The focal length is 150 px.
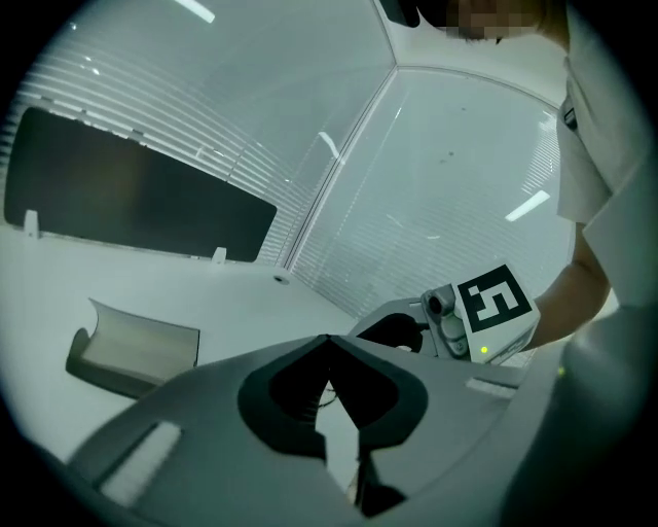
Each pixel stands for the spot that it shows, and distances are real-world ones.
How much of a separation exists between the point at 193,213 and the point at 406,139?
0.856m

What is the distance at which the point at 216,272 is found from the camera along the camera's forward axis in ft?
1.250

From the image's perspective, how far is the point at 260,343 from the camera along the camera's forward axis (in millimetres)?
262

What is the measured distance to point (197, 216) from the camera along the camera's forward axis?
33.1 centimetres

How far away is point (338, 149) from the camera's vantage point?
656 millimetres

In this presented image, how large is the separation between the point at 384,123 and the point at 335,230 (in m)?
0.620

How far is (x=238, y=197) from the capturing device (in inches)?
15.66

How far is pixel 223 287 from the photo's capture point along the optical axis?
1.133 feet

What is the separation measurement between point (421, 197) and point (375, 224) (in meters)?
0.210

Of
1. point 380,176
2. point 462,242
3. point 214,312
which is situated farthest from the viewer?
point 380,176

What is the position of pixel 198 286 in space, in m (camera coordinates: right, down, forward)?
(-0.299, 0.057, 0.293)

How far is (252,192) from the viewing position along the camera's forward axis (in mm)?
463

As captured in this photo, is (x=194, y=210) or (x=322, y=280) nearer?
(x=194, y=210)

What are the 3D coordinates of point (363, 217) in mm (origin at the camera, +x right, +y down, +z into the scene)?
(142, -185, 628)

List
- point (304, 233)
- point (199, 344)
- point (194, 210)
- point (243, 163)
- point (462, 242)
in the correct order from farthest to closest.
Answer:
point (304, 233) > point (462, 242) > point (243, 163) > point (194, 210) > point (199, 344)

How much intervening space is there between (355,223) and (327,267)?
22.3 centimetres

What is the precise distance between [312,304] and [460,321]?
0.467 m

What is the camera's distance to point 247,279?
1.468ft

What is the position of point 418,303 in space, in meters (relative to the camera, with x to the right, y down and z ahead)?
(0.104, 0.048, 0.163)

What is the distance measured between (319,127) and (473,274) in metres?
0.707

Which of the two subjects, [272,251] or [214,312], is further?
[272,251]

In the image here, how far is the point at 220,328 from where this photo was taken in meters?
0.237

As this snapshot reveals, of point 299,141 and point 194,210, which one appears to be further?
point 299,141
